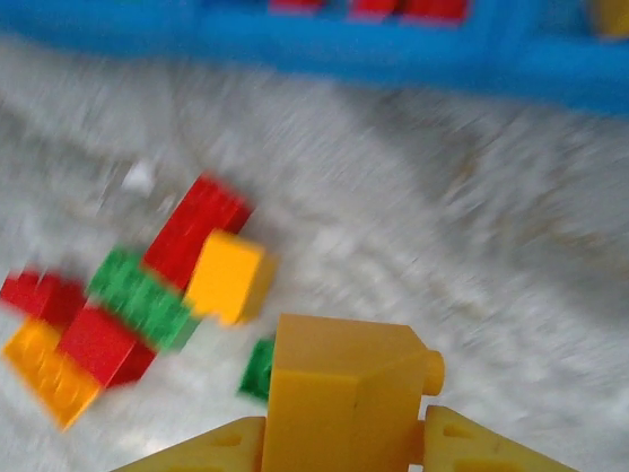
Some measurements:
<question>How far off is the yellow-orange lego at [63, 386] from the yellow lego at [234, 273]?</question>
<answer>About 4.8 inches.</answer>
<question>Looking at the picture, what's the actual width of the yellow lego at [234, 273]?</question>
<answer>1.6 inches or so.</answer>
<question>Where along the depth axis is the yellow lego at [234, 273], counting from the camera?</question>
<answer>9.0 inches from the camera.</answer>
